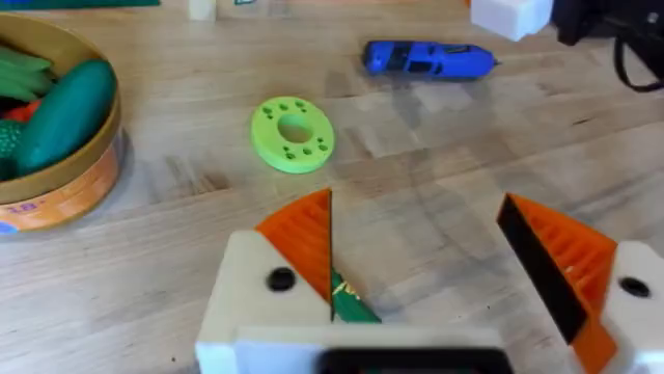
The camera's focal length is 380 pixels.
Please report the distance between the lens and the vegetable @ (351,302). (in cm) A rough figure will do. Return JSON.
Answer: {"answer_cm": 34}
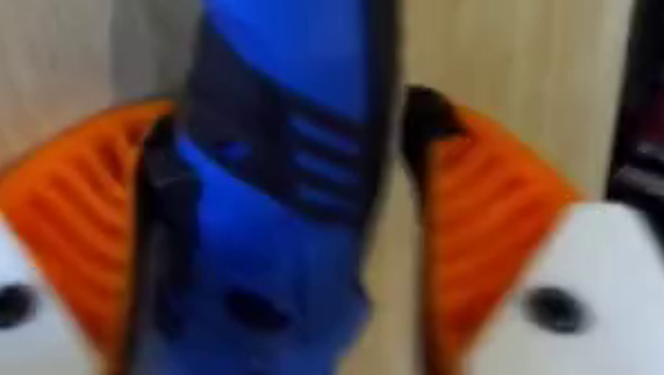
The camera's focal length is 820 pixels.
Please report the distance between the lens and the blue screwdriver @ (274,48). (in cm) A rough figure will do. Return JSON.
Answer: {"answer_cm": 17}
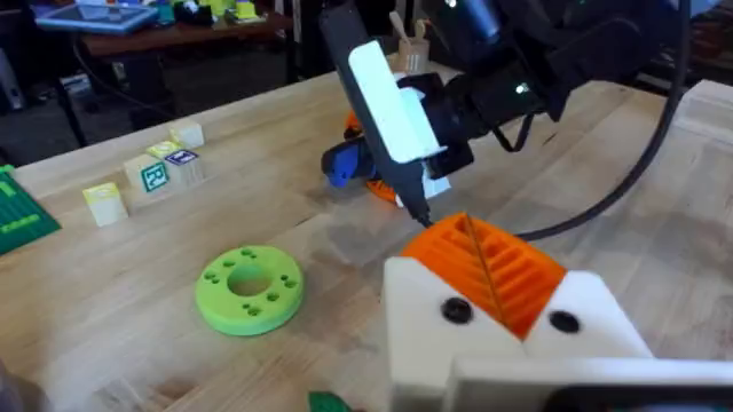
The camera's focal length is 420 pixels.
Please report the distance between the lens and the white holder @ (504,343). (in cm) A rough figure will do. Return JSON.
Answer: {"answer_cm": 11}
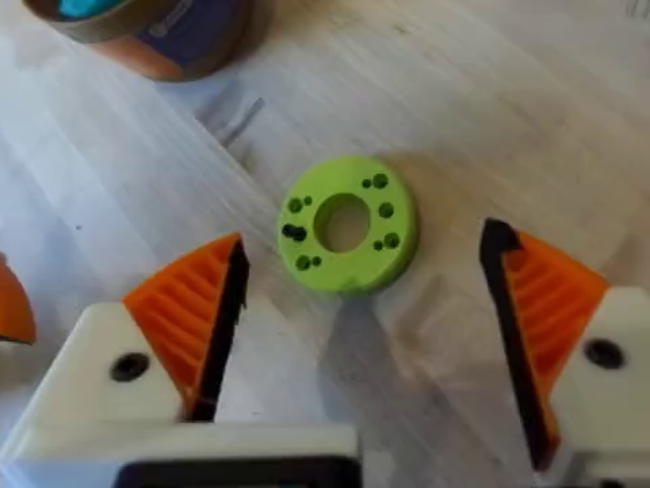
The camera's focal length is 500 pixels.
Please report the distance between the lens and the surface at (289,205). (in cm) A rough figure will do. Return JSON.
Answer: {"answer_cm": 33}
